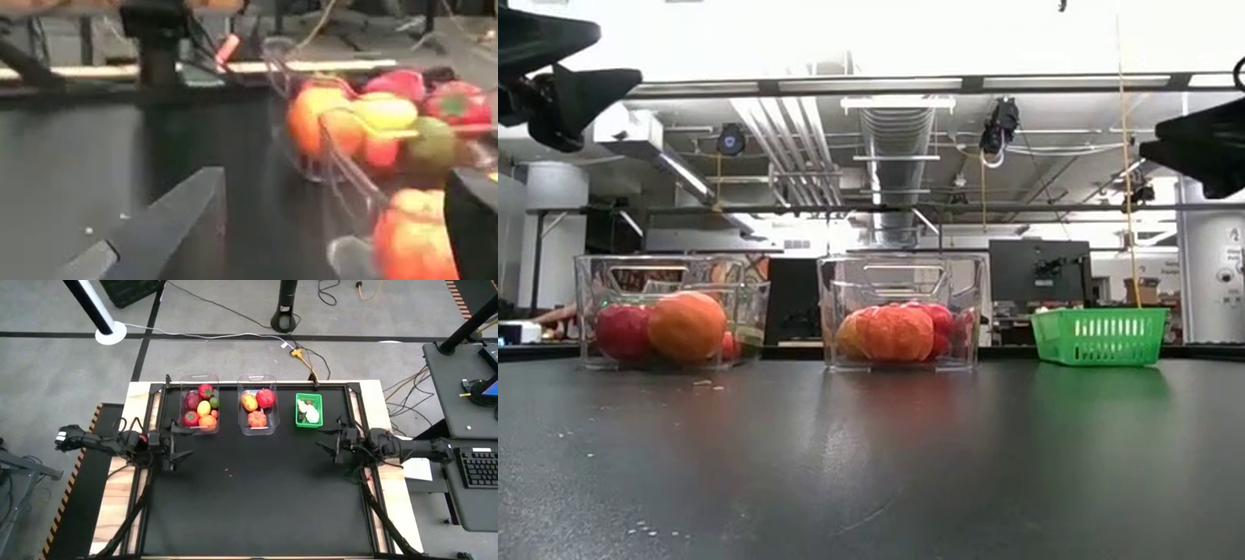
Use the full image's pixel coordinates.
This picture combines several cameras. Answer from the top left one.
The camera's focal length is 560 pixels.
Operator: how far away is pixel column 414, row 143 from the camera in this shot
Robot: 21.8 inches
Operator: Checking: how far is pixel column 419, row 88 from my camera right now?
Robot: 24.4 inches
Operator: Estimate depth: pixel column 419, row 6.
Robot: 173.8 inches
Operator: How far is pixel column 452, row 21 from where the picture was taken?
Robot: 186.7 inches
Operator: Next: pixel column 160, row 124 or pixel column 255, row 82, which is closer to the camera?
Robot: pixel column 160, row 124
